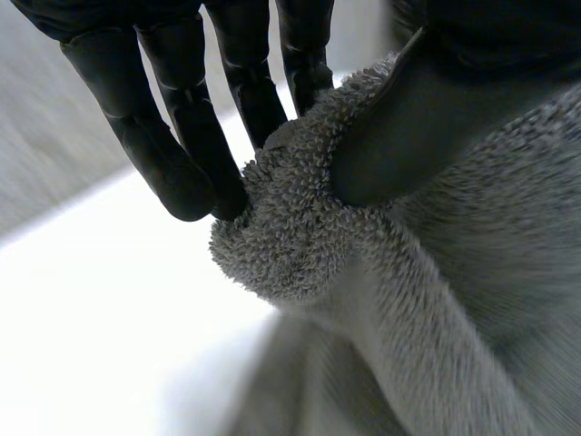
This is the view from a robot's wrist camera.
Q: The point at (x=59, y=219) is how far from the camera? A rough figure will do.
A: about 58 cm
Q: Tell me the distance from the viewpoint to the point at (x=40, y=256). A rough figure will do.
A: about 49 cm
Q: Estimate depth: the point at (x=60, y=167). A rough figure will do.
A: about 60 cm
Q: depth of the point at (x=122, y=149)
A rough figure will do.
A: about 66 cm
